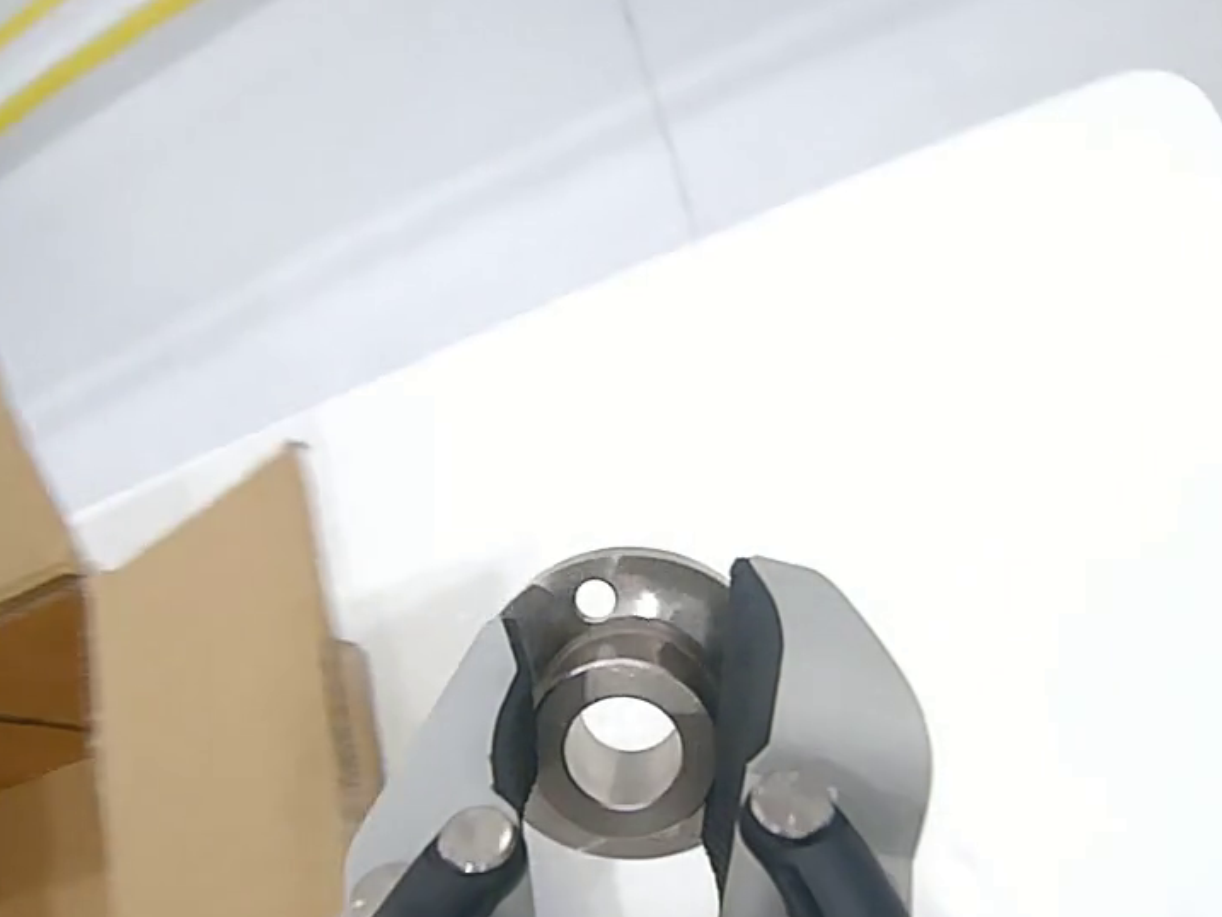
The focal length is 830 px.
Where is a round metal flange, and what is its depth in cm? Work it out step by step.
Position in the image: (612, 621)
Opposite edges: (598, 853), (620, 549)
Apparent span = sqrt((620 - 598)**2 + (853 - 549)**2) = 305 px
Physical span ~ 4.6 cm
Depth = focal length * physical span / apparent span = 830 * 4.6 / 305 = 12.5 cm
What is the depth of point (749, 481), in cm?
38.8
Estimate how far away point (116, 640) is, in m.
0.272
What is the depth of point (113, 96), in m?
1.584
